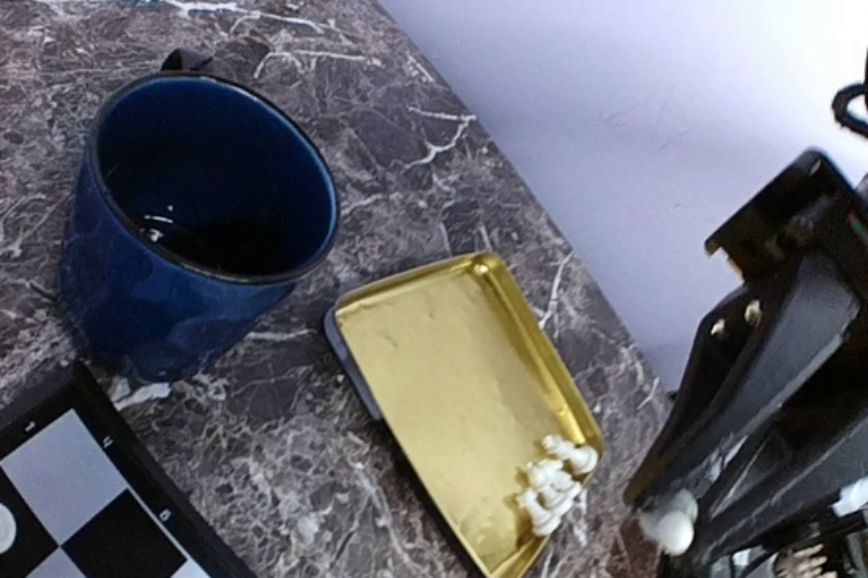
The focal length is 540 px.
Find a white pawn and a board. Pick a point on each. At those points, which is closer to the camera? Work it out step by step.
White pawn: pixel (546, 521), depth ≈ 30.6 cm
Board: pixel (108, 534), depth ≈ 14.2 cm
Compare the depths: 14.2 < 30.6
Answer: board
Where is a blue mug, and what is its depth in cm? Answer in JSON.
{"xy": [207, 209], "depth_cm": 20.8}
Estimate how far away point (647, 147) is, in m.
0.531
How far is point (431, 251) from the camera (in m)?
0.362
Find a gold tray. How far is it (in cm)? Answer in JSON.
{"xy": [469, 384], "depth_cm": 32.9}
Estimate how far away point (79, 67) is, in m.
0.206
